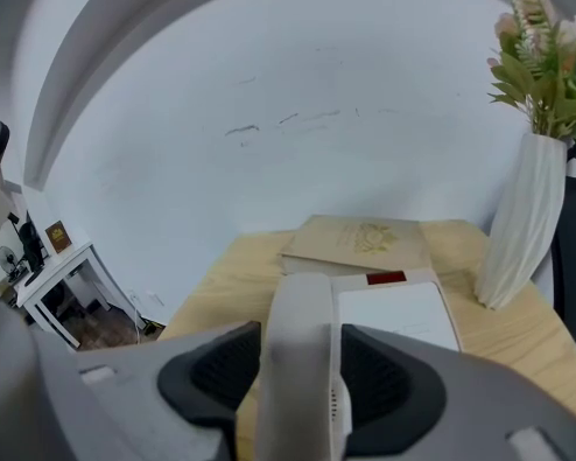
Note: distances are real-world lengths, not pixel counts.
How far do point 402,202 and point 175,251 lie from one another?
0.73m

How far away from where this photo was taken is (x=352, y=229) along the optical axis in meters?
0.30

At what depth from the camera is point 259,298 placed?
0.27m

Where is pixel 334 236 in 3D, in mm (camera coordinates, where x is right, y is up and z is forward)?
(79, -10, 297)

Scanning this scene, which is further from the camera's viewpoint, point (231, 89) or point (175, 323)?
point (231, 89)

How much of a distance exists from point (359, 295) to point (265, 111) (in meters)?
0.38

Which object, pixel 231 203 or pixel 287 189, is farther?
pixel 231 203

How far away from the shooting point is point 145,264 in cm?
69.8

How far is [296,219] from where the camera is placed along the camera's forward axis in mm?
429

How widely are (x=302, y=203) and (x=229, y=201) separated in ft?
0.63

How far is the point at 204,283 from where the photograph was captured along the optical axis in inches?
13.12

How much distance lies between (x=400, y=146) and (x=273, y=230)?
354 mm

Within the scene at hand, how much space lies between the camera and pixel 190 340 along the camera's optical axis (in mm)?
67

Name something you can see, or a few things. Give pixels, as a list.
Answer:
- white telephone handset (297, 348)

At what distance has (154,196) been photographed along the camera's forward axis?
1.637ft

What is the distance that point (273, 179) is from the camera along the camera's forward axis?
0.39 meters

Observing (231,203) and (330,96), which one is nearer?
(330,96)

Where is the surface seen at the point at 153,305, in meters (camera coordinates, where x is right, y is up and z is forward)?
(-0.831, -0.446, 0.893)
